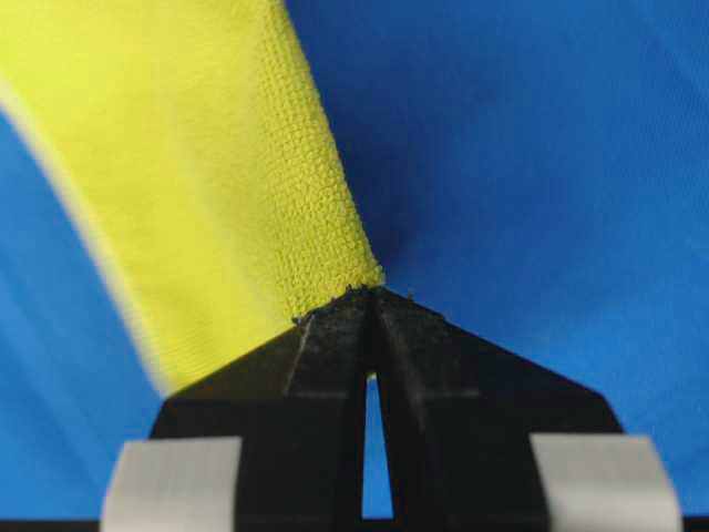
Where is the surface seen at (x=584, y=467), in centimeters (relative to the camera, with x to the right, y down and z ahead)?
(2.5, 2.0, 7.7)

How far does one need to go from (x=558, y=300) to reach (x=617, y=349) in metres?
0.027

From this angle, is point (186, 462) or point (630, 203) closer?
point (186, 462)

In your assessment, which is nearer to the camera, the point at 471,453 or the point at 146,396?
the point at 471,453

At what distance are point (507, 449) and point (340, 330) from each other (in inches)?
1.79

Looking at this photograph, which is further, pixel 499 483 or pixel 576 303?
pixel 576 303

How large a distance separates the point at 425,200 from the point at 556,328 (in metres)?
0.065

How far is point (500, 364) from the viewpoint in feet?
0.329

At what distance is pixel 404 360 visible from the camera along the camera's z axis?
10.6cm

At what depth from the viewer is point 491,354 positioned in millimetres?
105

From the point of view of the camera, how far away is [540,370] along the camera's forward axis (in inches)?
3.85

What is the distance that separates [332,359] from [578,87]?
0.179 metres

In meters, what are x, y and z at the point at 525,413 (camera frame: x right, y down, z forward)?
(0.020, 0.016, 0.083)

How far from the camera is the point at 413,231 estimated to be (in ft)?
0.840

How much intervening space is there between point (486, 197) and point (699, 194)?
0.072 m

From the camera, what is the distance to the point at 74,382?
0.256m

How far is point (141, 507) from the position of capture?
7.3cm

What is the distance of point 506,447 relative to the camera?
79mm

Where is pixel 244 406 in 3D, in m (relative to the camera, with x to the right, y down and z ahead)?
(-0.013, 0.016, 0.086)

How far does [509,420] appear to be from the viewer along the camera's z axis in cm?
8.2

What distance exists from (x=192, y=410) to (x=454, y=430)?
0.031 meters
